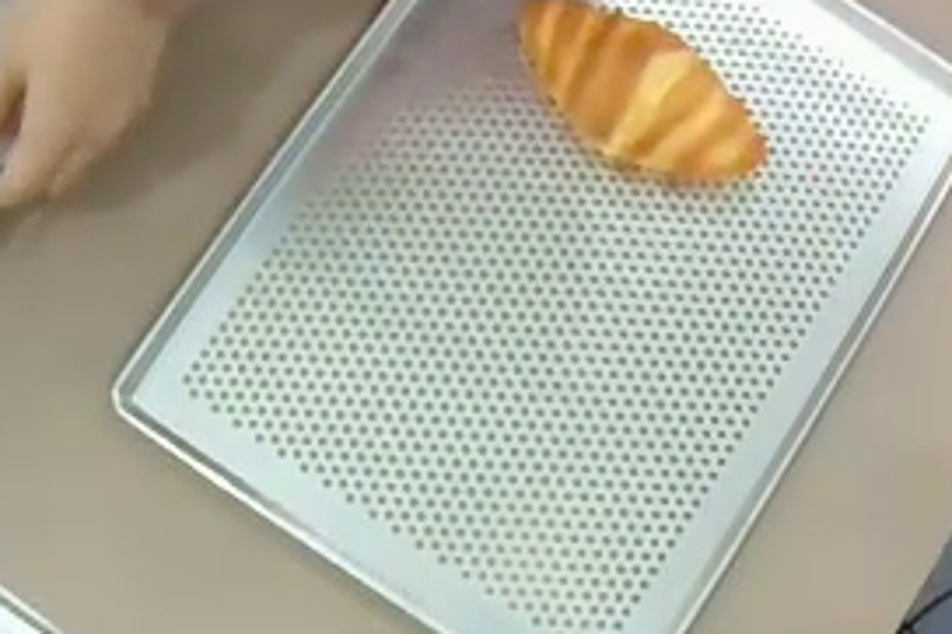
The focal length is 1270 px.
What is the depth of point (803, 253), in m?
0.646
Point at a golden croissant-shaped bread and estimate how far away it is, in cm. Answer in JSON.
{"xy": [628, 82], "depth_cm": 61.3}
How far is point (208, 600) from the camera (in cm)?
62.8
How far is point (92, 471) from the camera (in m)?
0.638
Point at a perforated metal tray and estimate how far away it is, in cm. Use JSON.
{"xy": [509, 373], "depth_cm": 64.0}
